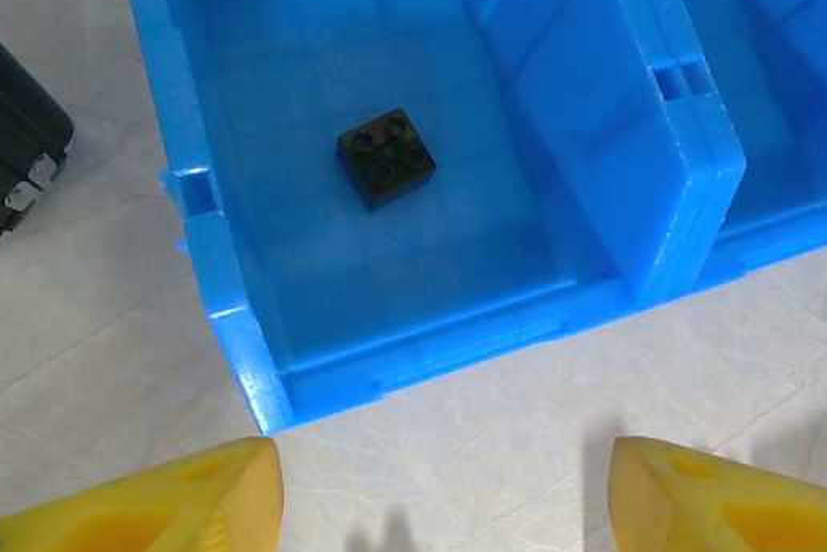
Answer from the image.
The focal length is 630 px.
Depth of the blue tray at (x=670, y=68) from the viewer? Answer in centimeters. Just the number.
19.5
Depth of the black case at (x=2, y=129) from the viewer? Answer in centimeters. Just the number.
20.1
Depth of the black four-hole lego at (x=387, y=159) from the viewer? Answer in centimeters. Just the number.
26.6
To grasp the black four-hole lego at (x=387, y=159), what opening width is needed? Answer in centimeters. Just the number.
3.4
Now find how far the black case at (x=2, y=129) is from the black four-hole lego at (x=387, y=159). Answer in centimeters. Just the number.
13.6
